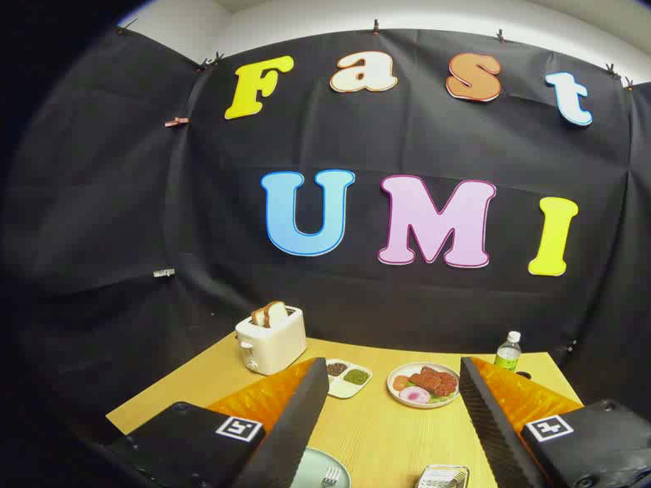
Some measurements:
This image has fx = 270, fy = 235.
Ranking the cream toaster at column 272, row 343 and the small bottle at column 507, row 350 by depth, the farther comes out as the cream toaster.
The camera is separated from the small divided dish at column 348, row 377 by 0.683 m.
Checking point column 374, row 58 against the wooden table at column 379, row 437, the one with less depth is the wooden table at column 379, row 437.
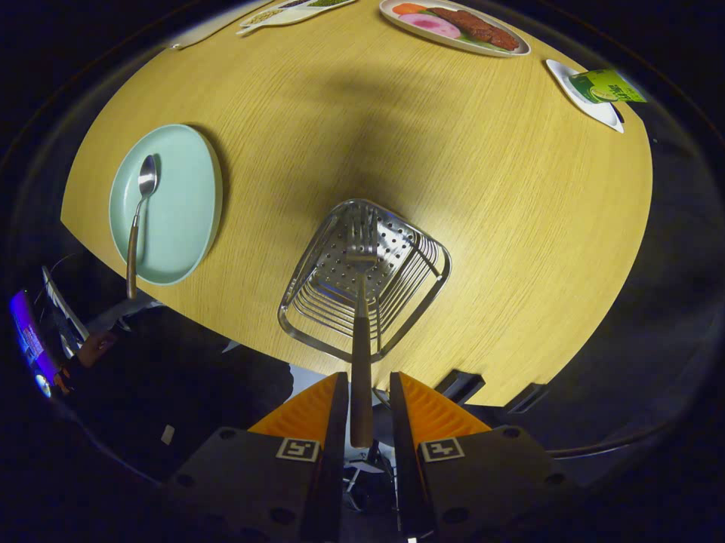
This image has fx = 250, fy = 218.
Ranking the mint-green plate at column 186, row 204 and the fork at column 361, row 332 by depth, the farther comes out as the mint-green plate.
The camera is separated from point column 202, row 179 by 0.200 m.
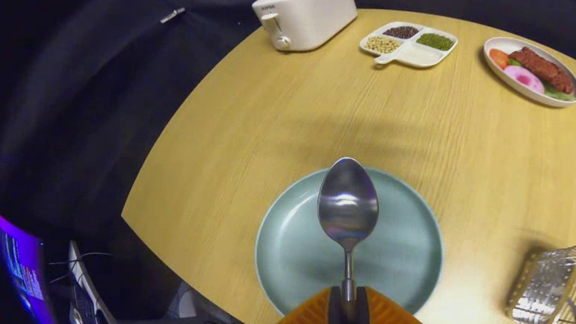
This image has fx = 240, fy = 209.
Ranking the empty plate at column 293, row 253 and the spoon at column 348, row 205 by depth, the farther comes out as the empty plate.
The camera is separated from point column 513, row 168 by 0.203 m.
